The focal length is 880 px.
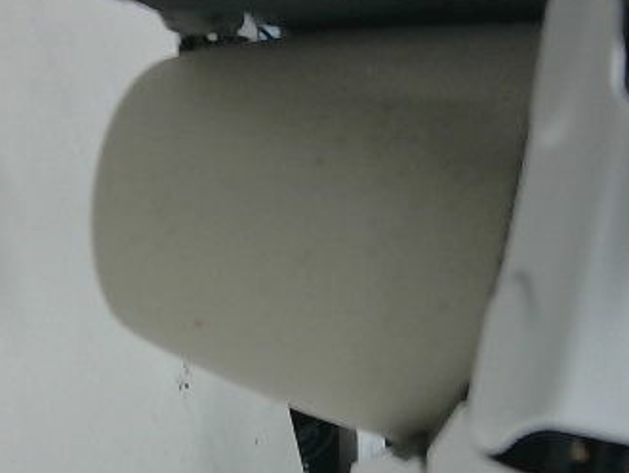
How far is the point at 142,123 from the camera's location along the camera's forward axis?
128mm

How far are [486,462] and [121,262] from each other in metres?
0.063

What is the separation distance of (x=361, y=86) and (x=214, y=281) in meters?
0.032

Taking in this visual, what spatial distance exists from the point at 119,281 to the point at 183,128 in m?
0.025

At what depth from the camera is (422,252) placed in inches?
4.07

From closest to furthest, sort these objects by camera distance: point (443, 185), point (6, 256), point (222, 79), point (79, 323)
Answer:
point (443, 185) → point (222, 79) → point (6, 256) → point (79, 323)

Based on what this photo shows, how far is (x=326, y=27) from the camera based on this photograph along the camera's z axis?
4.42 inches

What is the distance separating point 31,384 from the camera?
1.271 ft

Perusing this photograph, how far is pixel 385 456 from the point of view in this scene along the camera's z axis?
0.392 feet

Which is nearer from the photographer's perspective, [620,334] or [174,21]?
[620,334]

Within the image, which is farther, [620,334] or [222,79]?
[222,79]

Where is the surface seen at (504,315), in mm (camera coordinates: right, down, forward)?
(18, 8, 84)

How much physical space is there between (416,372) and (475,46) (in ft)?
0.132

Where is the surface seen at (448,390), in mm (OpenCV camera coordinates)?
(16, 18, 105)

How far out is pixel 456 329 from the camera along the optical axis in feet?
0.337

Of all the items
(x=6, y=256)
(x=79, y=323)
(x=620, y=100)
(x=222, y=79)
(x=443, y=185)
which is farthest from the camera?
(x=79, y=323)

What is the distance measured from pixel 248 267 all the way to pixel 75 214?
12.64 inches

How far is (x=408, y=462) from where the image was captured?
111 mm

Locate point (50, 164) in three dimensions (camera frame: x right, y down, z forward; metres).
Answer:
(-0.119, -0.032, 0.398)

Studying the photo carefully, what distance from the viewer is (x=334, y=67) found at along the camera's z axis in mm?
115

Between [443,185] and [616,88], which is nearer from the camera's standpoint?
[616,88]

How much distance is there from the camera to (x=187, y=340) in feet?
0.415

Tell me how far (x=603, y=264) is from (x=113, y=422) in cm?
41.3
